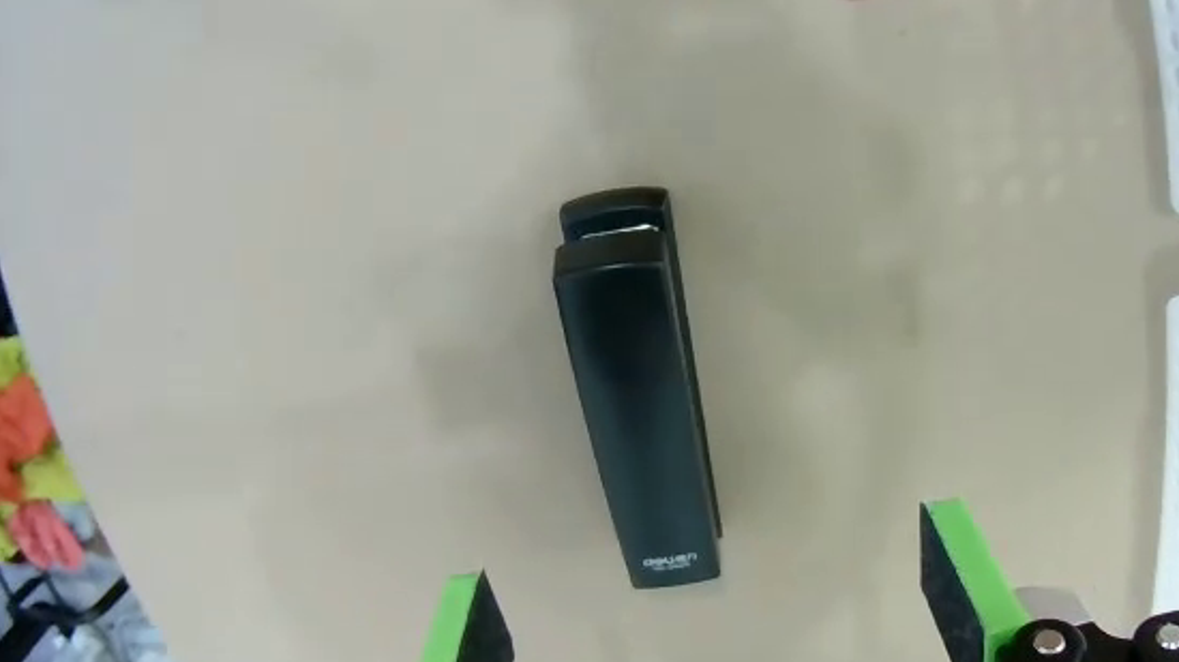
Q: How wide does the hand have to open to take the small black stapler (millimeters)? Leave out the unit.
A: 30
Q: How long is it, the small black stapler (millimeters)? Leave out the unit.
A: 120
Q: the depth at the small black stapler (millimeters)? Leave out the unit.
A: 193
